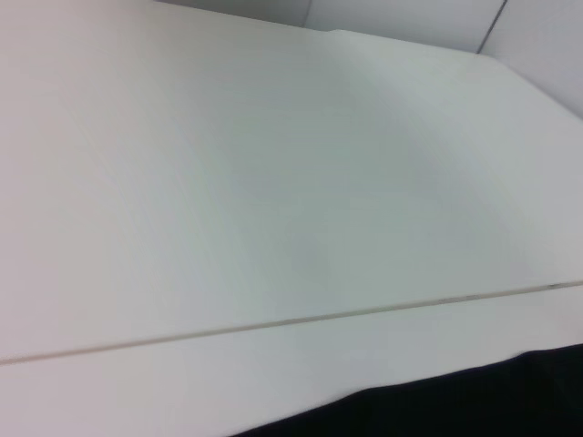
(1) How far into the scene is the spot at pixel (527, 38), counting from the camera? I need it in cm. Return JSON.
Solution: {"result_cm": 105.7}
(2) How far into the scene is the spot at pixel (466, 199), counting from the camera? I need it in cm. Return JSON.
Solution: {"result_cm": 60.7}
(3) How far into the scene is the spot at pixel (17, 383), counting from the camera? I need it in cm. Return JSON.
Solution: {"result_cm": 28.6}
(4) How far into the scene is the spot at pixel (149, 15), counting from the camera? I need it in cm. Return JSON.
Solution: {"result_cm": 73.0}
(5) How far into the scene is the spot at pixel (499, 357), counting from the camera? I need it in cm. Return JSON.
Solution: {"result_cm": 41.9}
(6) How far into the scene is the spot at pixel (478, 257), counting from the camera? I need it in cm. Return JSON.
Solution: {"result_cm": 52.1}
